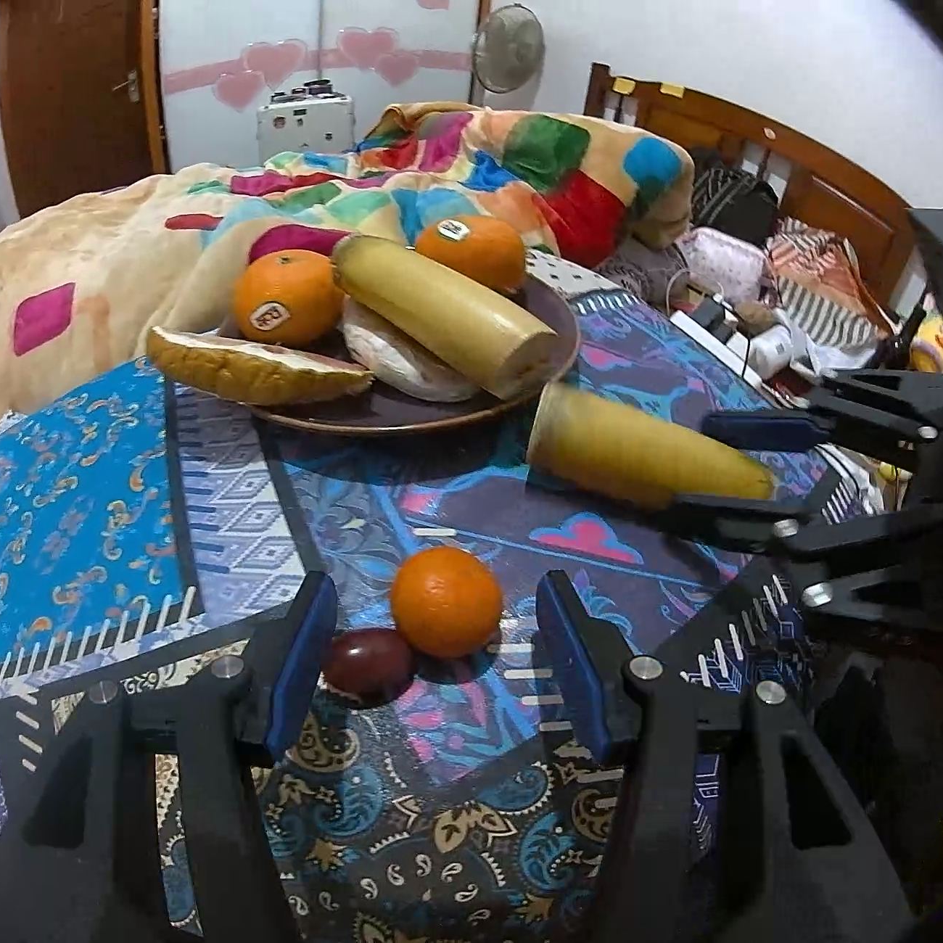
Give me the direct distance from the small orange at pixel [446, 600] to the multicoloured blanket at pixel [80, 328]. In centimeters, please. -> Around 46.3 centimeters.
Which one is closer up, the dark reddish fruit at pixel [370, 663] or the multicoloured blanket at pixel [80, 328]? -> That's the dark reddish fruit.
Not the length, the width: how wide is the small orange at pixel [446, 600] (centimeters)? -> Something like 3.1 centimeters.
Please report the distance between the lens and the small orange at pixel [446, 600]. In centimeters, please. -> Approximately 11.3 centimeters.
